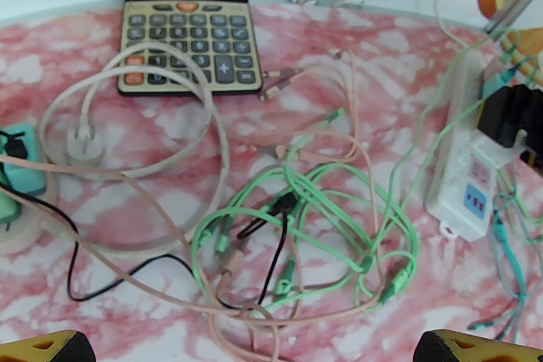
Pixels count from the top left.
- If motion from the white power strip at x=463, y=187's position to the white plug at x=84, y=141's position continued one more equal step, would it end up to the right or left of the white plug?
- left
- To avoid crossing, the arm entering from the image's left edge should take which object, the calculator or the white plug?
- the white plug
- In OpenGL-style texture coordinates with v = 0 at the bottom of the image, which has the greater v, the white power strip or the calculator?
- the calculator
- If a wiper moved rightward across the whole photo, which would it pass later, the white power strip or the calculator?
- the white power strip
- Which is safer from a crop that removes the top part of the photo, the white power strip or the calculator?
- the white power strip
